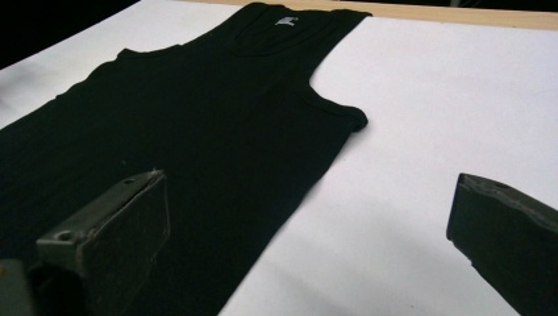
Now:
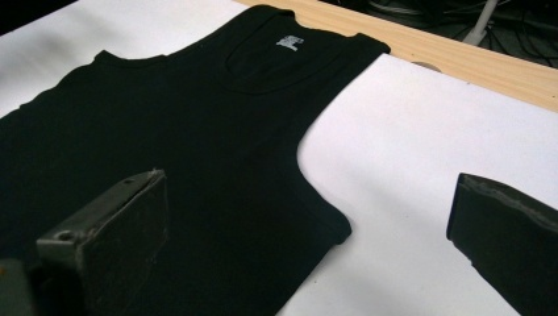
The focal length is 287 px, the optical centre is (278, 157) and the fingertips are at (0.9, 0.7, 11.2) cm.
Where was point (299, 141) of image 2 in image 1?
[310, 76]
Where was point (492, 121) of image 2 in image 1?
[470, 41]
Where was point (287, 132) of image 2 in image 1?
[298, 72]
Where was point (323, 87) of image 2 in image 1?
[321, 42]
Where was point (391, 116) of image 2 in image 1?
[384, 51]
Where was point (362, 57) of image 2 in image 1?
[350, 20]
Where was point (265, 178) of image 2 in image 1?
[286, 101]
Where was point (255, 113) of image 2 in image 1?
[268, 66]
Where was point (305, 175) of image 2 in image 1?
[322, 95]
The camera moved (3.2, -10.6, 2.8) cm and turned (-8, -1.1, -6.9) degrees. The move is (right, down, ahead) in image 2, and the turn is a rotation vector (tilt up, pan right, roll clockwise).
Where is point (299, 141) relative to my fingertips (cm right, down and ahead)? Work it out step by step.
In image 1: (310, 76)
Lens distortion: small
Without the rotation = (310, 76) rotated by (8, 1.1, 6.9) degrees = (330, 36)
Parallax in y = 36 − 141 = -105 px
Pixels from centre = 36 − 157 = -121 px
Depth = (focal length × move down − pixels from centre × move ahead) ÷ parallax = (287 × (-10.6) − (-121) × 2.8) ÷ (-105) = (-3042.2 − (-338.8)) ÷ (-105) = -2703.4 ÷ (-105) = 25.7 cm
Right of the camera = (x − centre x) × depth ÷ focal length = (299 − 278) × 25.7 ÷ 287 = 1.9 cm
Down from the camera = (y − centre y) × depth ÷ focal length = (141 − 157) × 25.7 ÷ 287 = -1.4 cm
Offset = (right, down, depth) − fingertips = (1.9, -1.4, 25.7) − (0.9, 0.7, 11.2) = (1.0, -2.1, 14.5) cm
Would the fingertips close on that exact spot? no
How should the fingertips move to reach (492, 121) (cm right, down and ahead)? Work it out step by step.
In image 1: (470, 41)
Lens distortion: small
Without the rotation = (470, 41) rotated by (8, 1.1, 6.9) degrees = (507, 16)
Parallax in y = 16 − 121 = -105 px
Pixels from centre = 16 − 157 = -141 px
Depth = (focal length × move down − pixels from centre × move ahead) ÷ parallax = (287 × (-10.6) − (-141) × 2.8) ÷ (-105) = (-3042.2 − (-394.8)) ÷ (-105) = -2647.4 ÷ (-105) = 25.2 cm
Right of the camera ≈ 19.0 cm
Down from the camera ≈ -3.2 cm
Offset = (right, down, depth) − fingertips = (19.0, -3.2, 25.2) − (0.9, 0.7, 11.2) = (18.1, -3.9, 14.0) cm
Would the fingertips close on that exact spot? no
